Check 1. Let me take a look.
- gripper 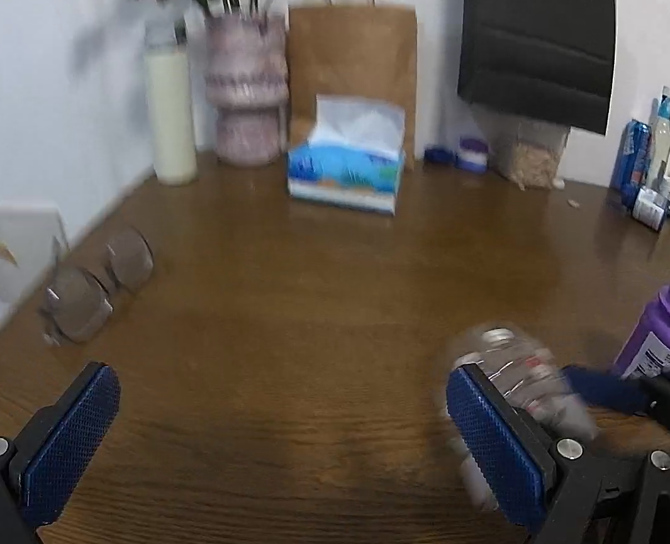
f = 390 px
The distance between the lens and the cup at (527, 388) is 17.6 cm.
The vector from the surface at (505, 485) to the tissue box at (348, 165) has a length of 40.8 cm.
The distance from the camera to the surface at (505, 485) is 7.5 cm.
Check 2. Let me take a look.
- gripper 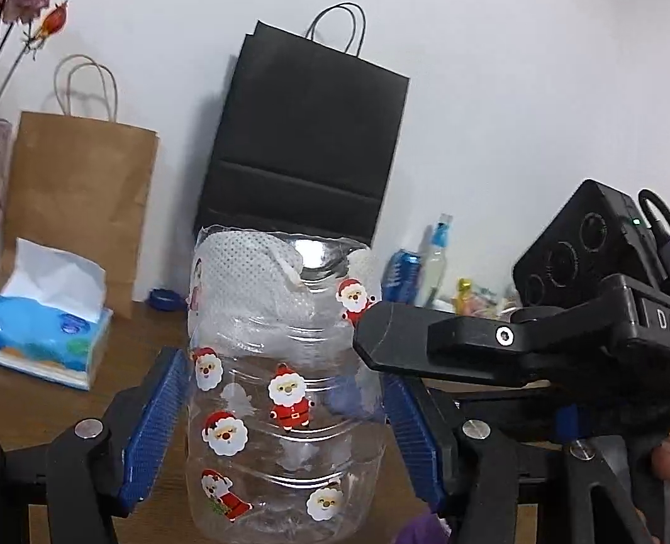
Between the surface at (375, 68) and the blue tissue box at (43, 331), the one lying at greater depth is the surface at (375, 68).
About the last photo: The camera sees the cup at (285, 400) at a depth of 10.1 cm.
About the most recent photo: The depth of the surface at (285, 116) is 47.7 cm.
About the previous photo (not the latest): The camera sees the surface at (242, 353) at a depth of 25.9 cm.
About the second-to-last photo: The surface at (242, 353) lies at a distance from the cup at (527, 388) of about 18.3 cm.
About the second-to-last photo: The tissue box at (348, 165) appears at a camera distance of 44.3 cm.
